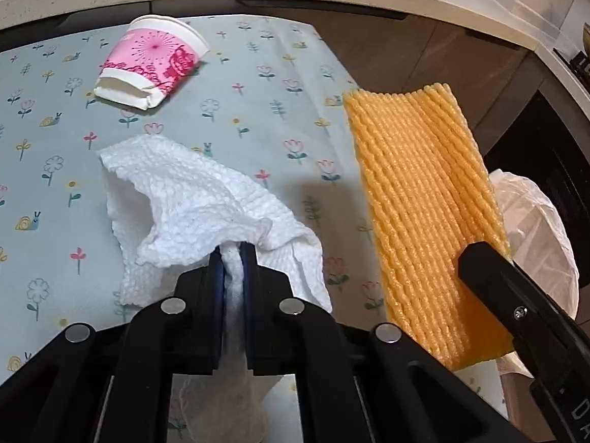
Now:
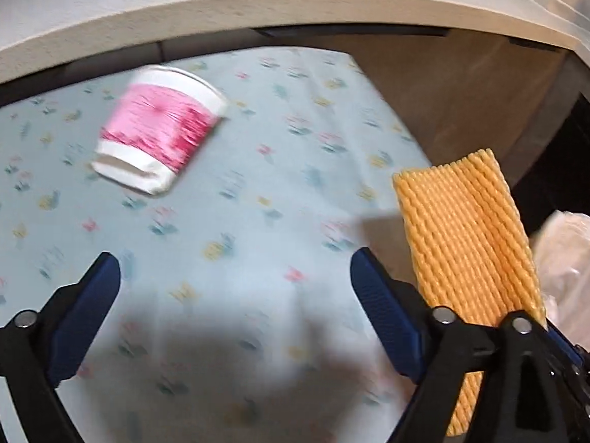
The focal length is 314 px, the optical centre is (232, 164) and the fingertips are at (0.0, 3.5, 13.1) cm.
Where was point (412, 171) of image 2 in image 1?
[363, 92]
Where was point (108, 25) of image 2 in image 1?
out of view
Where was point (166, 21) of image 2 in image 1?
out of view
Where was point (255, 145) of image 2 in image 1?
[230, 82]
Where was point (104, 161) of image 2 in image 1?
[106, 86]
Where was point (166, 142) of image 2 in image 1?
[162, 71]
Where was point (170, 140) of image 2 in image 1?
[165, 69]
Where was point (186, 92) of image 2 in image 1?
[178, 36]
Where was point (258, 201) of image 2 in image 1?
[232, 121]
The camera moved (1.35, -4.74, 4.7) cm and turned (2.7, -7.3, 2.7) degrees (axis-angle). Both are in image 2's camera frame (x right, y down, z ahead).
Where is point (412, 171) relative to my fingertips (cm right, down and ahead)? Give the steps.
Match in image 1: (363, 92)
Lens distortion: too large to triangulate
Estimated depth ≈ 13.6 cm
Right of the camera ≈ 8.8 cm
Down from the camera ≈ 0.4 cm
Offset = (right, down, depth) - fingertips = (8.8, 0.4, 13.6) - (0.0, 3.5, 13.1) = (8.8, -3.1, 0.5) cm
If I closed now, would that point be between the fingertips? no
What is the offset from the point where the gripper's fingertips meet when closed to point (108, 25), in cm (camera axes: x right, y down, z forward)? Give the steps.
Match in image 1: out of view, so can't triangulate
Estimated depth ≈ 27.1 cm
Right of the camera ≈ -12.3 cm
Down from the camera ≈ -13.7 cm
Offset = (right, down, depth) - fingertips = (-12.3, -13.7, 27.1) - (0.0, 3.5, 13.1) = (-12.3, -17.2, 14.0) cm
If I closed now, would that point be between the fingertips? no
